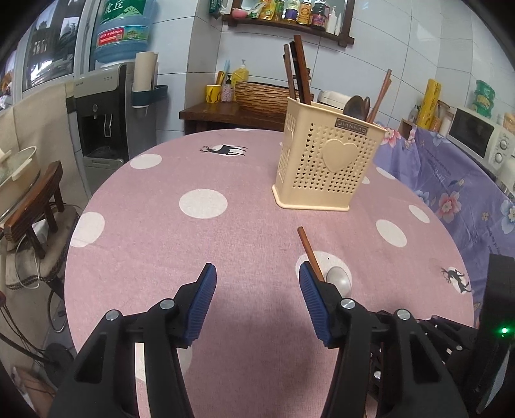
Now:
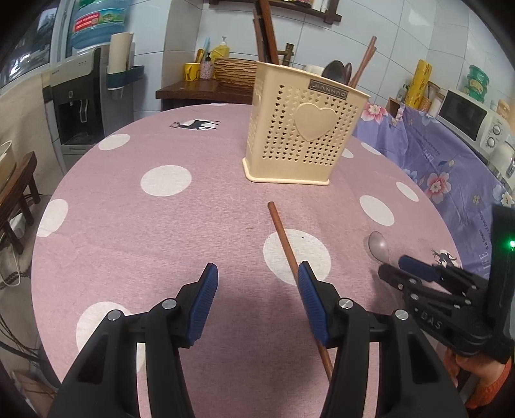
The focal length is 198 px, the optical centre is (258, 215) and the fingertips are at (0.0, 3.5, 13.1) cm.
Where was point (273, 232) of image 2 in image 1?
[303, 254]
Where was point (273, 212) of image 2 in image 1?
[303, 236]
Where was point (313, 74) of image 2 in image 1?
[338, 113]
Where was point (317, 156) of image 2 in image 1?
[340, 185]
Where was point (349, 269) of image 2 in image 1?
[367, 286]
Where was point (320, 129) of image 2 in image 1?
[343, 161]
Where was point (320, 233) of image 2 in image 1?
[342, 254]
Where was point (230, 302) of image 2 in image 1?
[269, 313]
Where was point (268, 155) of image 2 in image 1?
[298, 184]
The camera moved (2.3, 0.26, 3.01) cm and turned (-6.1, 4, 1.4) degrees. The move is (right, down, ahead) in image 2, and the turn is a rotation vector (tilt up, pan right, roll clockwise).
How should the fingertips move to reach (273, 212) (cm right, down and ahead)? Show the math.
Match in image 1: (303, 236)
Lens distortion: small
With the camera's turn undone = (303, 236) rotated by (6.1, -4, -1.4) degrees = (289, 214)
Shift in x = 289 - 273 = 16 px
Pixels from centre = 289 - 258 = 31 px
Depth = (focal length * move right - pixels from centre * move ahead) / shift = (198 * 2.3 - 31 * 3.01) / 16 = (455.4 - 93.31) / 16 = 362.09 / 16 = 22.6 cm
Right of the camera = (x - centre x) * depth / focal length = (273 - 258) * 22.6 / 198 = 1.7 cm
Down from the camera = (y - centre y) * depth / focal length = (212 - 215) * 22.6 / 198 = -0.3 cm
Offset = (right, down, depth) - fingertips = (1.7, -0.3, 22.6) - (0.0, 3.5, 13.1) = (1.7, -3.8, 9.5) cm
Between the fingers? no
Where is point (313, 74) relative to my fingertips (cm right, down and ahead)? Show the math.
Match in image 1: (338, 113)
Lens distortion: too large to triangulate
Depth ~ 16.3 cm
Right of the camera ~ 5.8 cm
Down from the camera ~ -14.9 cm
Offset = (right, down, depth) - fingertips = (5.8, -14.9, 16.3) - (0.0, 3.5, 13.1) = (5.8, -18.4, 3.2) cm
Between the fingers? no
